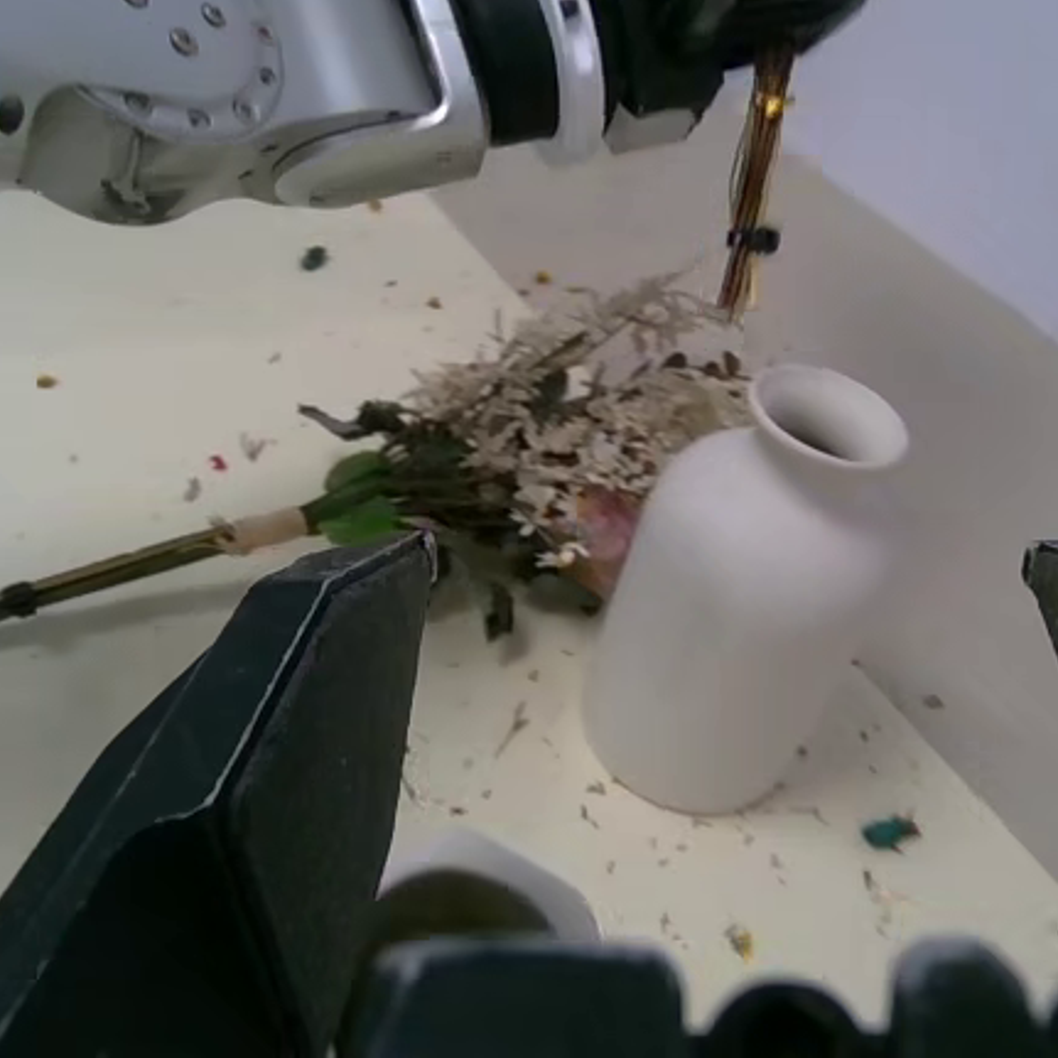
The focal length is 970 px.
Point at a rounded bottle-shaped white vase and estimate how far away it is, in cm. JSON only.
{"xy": [759, 560], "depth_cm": 26.0}
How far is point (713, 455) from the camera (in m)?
0.278
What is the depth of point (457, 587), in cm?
36.5
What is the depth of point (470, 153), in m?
0.266
